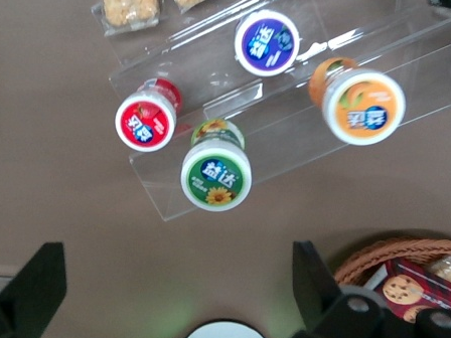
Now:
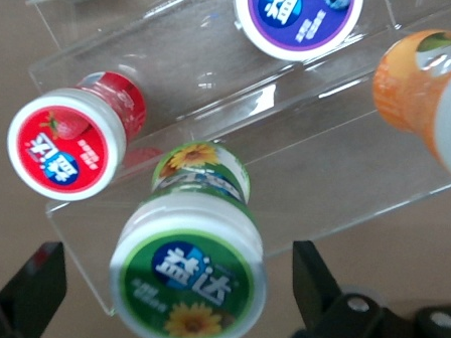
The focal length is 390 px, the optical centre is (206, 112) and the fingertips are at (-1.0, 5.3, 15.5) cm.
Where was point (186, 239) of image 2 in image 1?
[215, 158]
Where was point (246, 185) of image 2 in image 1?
[242, 140]
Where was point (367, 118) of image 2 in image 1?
[309, 106]
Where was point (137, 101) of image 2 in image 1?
[177, 95]
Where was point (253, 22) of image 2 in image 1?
[244, 57]
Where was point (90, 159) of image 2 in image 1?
[159, 128]
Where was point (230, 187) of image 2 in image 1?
[233, 139]
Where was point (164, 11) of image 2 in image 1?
[192, 41]
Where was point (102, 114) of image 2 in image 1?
[165, 104]
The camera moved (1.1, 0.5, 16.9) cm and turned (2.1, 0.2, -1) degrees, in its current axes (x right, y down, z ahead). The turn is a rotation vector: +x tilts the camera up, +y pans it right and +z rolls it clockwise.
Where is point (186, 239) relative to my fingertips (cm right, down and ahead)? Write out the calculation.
In image 1: (215, 158)
Lens distortion: small
With the camera's turn undone = (215, 158) rotated by (-2.1, -0.2, 1) degrees = (213, 173)
Parallax in y = 173 − 239 = -66 px
Pixels from centre = 173 − 112 = 61 px
Depth = (focal length × move down − pixels from centre × move ahead) ÷ parallax = (390 × 0.5 − 61 × 16.9) ÷ (-66) = (195 − 1030.9) ÷ (-66) = -835.9 ÷ (-66) = 12.7 cm
Right of the camera = (x − centre x) × depth ÷ focal length = (186 − 206) × 12.7 ÷ 390 = -0.7 cm
Down from the camera = (y − centre y) × depth ÷ focal length = (239 − 112) × 12.7 ÷ 390 = 4.1 cm
From the fingertips = (right, down, depth) − fingertips = (-0.7, 4.1, 12.7) − (-1.0, 5.3, 15.5) = (0.3, -1.2, -2.8) cm
Would the fingertips close on that exact spot? maybe
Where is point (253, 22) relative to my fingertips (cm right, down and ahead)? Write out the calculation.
In image 1: (244, 57)
Lens distortion: small
With the camera's turn undone = (244, 57) rotated by (-2.1, -0.2, 1) degrees = (243, 72)
Parallax in y = 72 − 22 = 50 px
Pixels from centre = 72 − 112 = -40 px
Depth = (focal length × move down − pixels from centre × move ahead) ÷ parallax = (390 × 0.5 − (-40) × 16.9) ÷ 50 = (195 − (-676)) ÷ 50 = 871 ÷ 50 = 17.4 cm
Right of the camera = (x − centre x) × depth ÷ focal length = (253 − 206) × 17.4 ÷ 390 = 2.1 cm
Down from the camera = (y − centre y) × depth ÷ focal length = (22 − 112) × 17.4 ÷ 390 = -4.0 cm
From the fingertips = (right, down, depth) − fingertips = (2.1, -4.0, 17.4) − (-1.0, 5.3, 15.5) = (3.1, -9.3, 1.9) cm
Would the fingertips close on that exact spot? no
